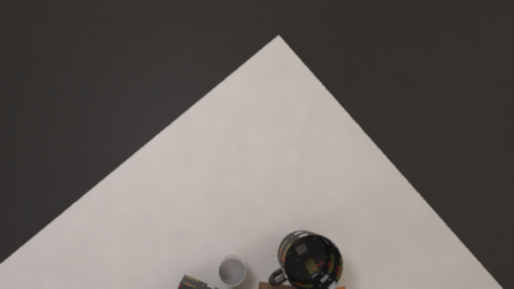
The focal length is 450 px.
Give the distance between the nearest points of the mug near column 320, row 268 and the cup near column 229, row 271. 40 mm.
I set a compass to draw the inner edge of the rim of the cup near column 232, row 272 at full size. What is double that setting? 45 mm.
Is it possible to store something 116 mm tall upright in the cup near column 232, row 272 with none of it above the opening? No.
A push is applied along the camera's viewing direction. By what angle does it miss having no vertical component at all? 83°.
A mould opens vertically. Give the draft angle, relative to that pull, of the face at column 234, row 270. 90°.
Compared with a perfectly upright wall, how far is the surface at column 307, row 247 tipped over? 90°.
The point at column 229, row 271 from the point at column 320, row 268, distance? 171 mm.
